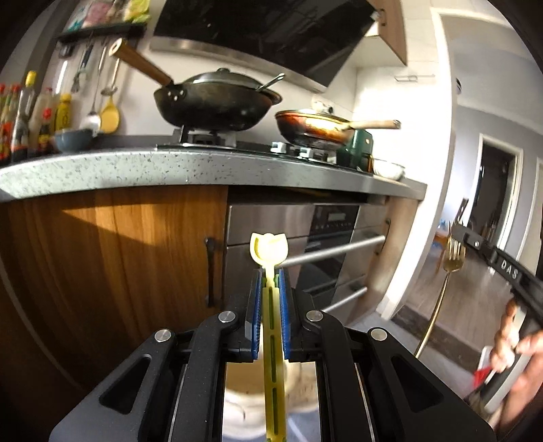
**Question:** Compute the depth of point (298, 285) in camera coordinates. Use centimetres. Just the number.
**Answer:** 52.7

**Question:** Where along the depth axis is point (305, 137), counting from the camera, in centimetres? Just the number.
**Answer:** 67.1

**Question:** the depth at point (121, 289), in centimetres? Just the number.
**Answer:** 27.4

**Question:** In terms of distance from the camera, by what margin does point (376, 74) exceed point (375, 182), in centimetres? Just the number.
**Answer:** 44.1

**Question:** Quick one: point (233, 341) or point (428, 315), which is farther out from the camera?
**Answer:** point (428, 315)

